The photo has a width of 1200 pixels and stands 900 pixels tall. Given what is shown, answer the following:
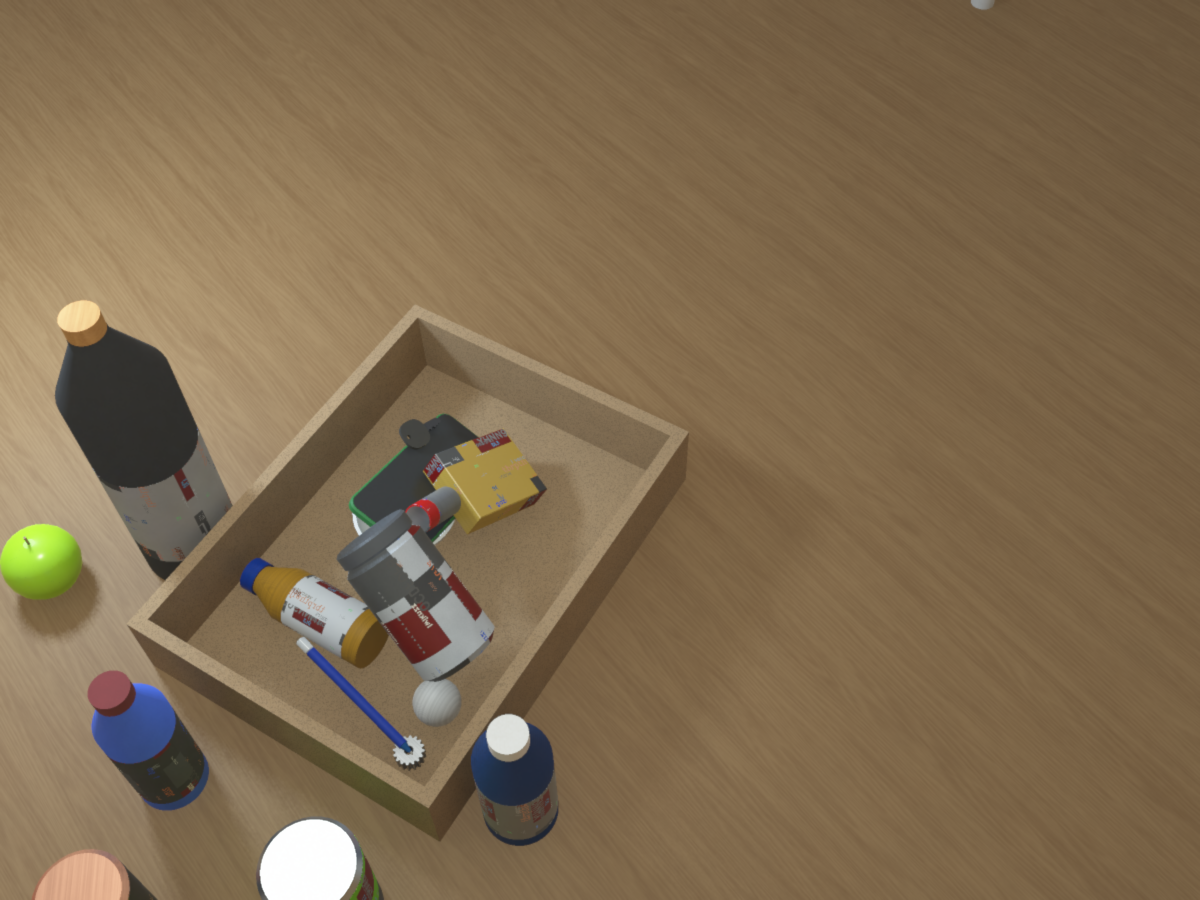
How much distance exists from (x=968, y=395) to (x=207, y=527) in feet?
2.375

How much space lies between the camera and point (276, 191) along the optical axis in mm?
1455

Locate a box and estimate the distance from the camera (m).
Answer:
(486, 479), 1.155 m

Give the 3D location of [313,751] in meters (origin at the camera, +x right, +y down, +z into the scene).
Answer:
(-0.226, 0.238, 1.032)

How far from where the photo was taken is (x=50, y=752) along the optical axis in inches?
42.30

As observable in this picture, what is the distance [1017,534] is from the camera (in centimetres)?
118.3

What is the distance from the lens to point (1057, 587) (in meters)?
1.151

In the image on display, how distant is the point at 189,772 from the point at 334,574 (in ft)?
0.716

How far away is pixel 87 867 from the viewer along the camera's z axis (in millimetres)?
896

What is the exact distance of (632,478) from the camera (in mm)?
1221

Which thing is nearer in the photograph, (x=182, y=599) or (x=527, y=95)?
(x=182, y=599)

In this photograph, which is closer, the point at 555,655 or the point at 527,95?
the point at 555,655

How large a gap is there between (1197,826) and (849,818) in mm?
272

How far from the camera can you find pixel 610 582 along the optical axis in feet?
3.755

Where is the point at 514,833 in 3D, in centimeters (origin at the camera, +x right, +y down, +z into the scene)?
(-6.5, 29.4, 100.0)

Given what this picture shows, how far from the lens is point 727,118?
59.65 inches

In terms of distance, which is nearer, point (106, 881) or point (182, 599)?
point (106, 881)

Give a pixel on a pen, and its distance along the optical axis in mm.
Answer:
[354, 695], 1064 mm

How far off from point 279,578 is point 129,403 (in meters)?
0.213
